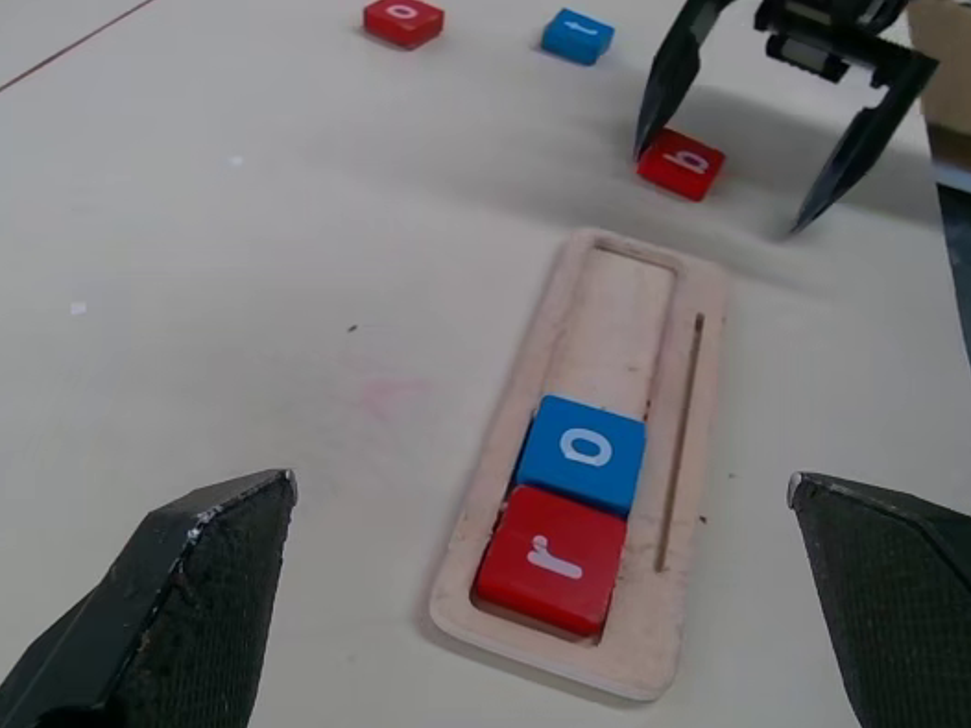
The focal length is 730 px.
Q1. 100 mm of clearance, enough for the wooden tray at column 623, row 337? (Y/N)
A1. Y.

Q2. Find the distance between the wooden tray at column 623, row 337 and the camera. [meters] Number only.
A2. 0.241

